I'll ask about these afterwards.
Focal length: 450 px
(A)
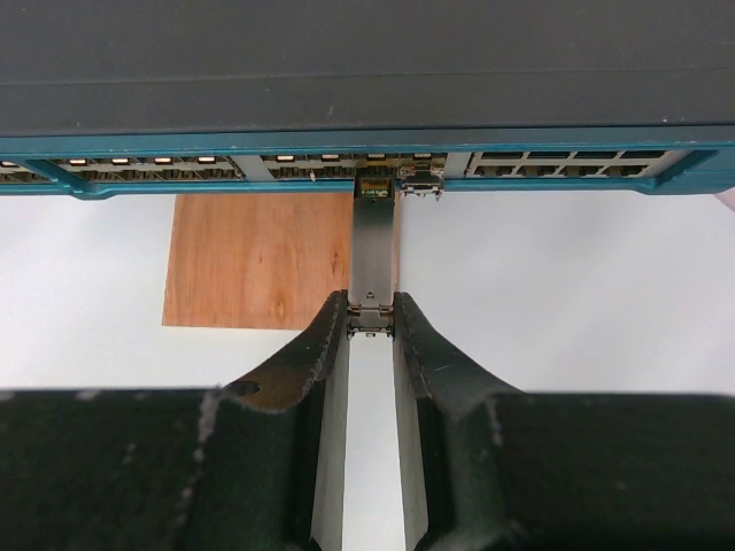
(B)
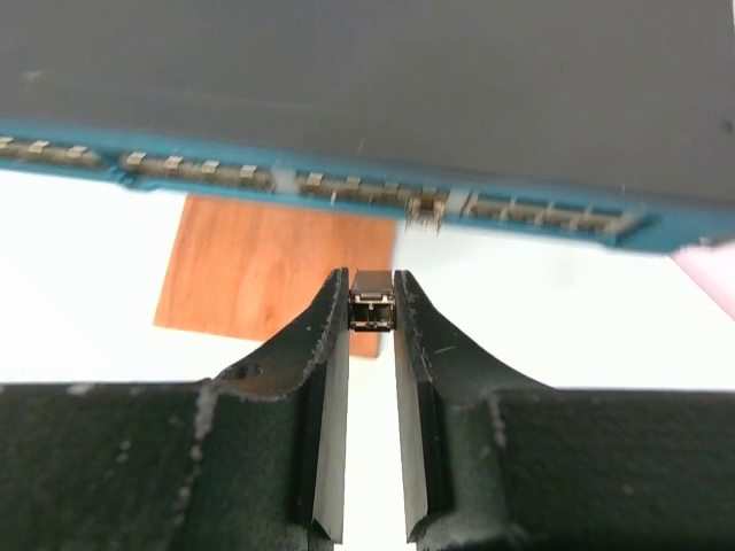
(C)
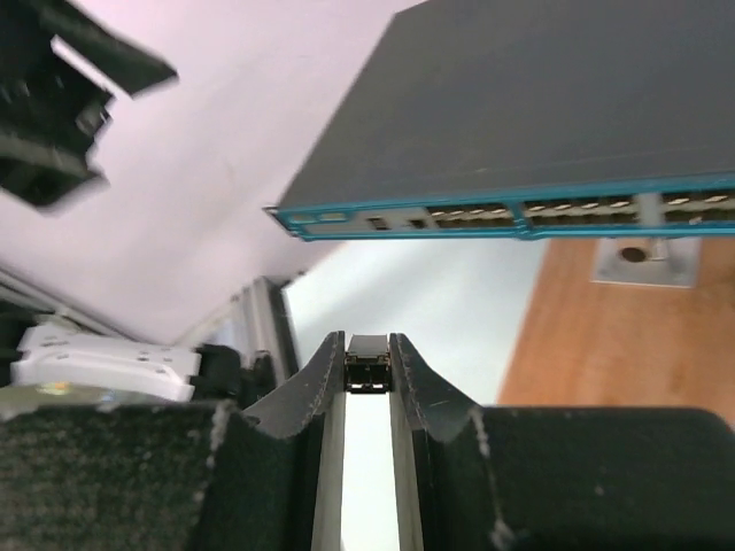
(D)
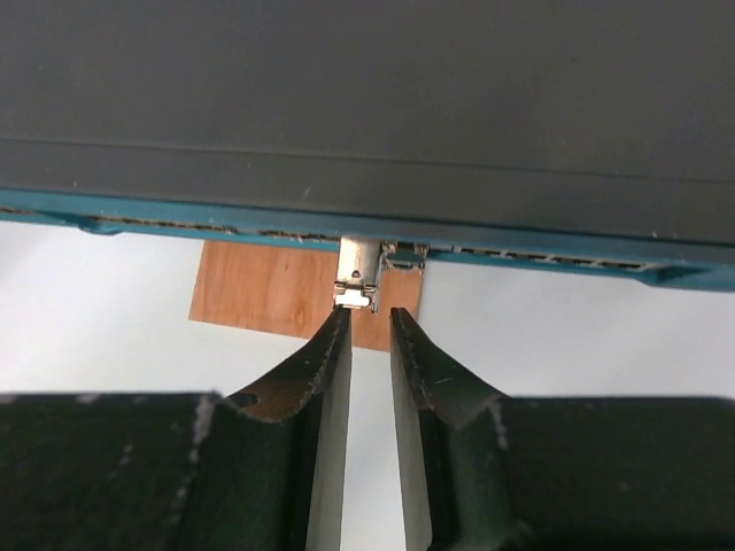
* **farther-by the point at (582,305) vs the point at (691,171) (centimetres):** 26.5
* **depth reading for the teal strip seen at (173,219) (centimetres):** 14.2
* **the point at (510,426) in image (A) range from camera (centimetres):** 3.4
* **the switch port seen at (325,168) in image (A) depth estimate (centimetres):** 13.6
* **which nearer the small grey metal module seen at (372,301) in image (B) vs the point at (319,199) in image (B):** small grey metal module seen at (372,301) in image (B)
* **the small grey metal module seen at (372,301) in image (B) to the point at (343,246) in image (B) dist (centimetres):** 32.2
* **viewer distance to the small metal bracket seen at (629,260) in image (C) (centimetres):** 46.7
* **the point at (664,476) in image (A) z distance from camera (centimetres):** 3.2
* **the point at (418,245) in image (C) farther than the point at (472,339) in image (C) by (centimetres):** 13.3
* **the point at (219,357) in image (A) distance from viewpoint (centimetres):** 41.2
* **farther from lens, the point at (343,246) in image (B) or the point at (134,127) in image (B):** point at (343,246) in image (B)
